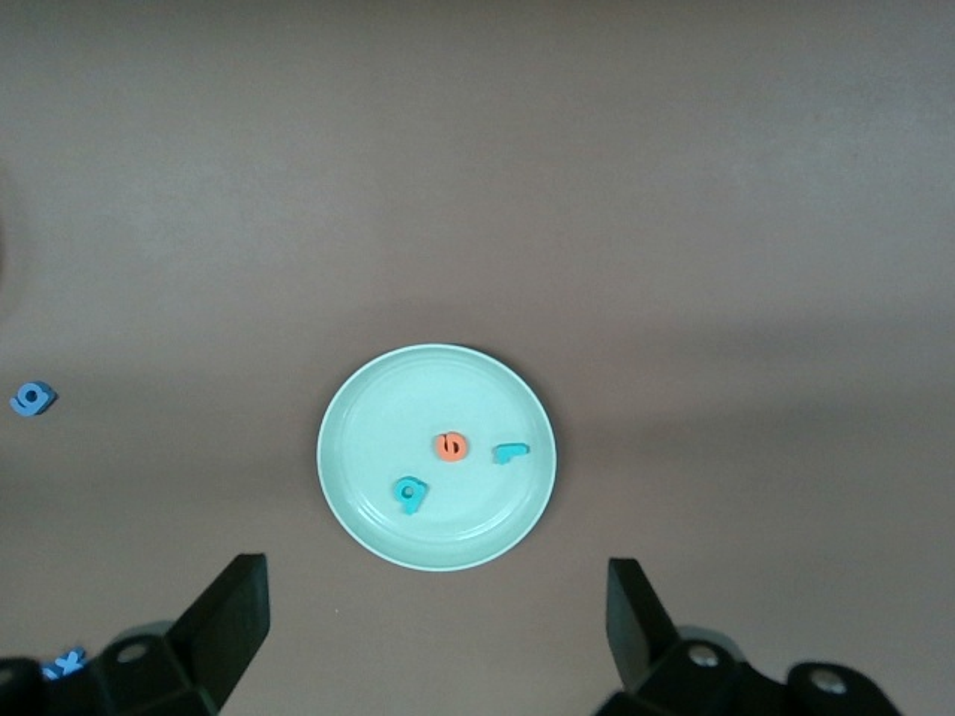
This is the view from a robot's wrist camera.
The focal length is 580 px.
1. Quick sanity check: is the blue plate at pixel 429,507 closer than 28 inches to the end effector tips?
yes
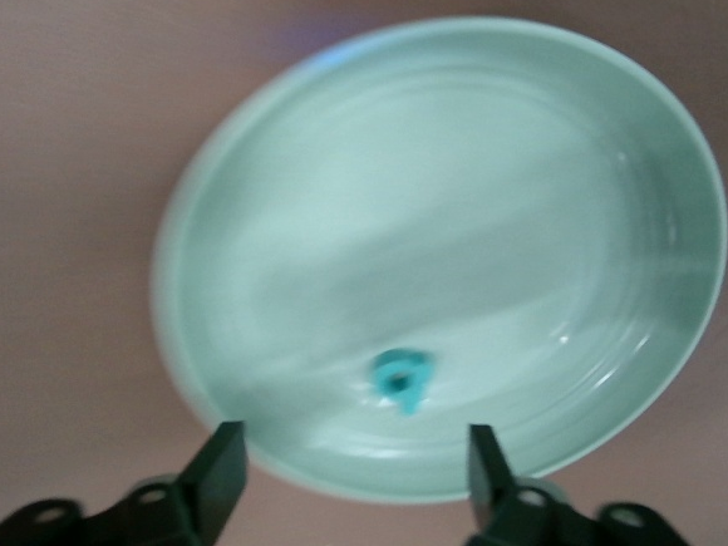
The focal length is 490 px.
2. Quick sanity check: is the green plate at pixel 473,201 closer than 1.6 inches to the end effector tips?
no
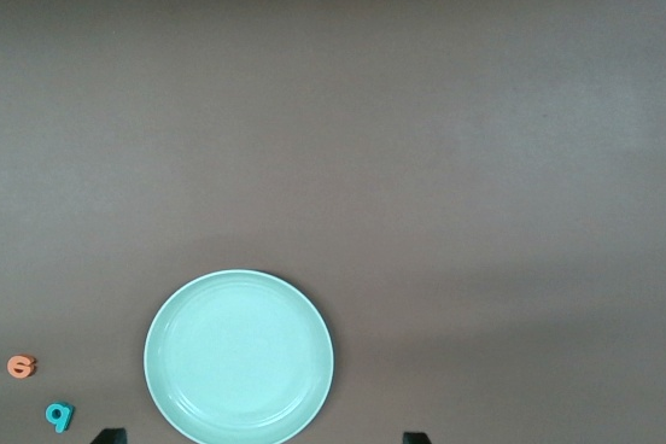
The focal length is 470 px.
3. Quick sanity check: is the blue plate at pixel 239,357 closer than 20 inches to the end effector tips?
yes
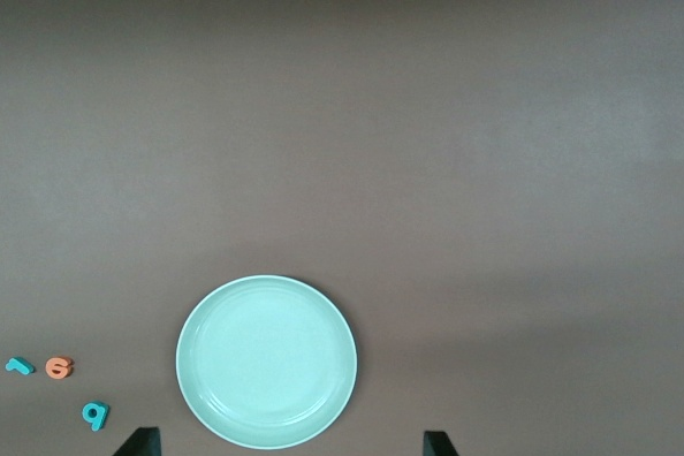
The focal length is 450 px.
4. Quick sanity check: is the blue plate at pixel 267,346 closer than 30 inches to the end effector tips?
yes
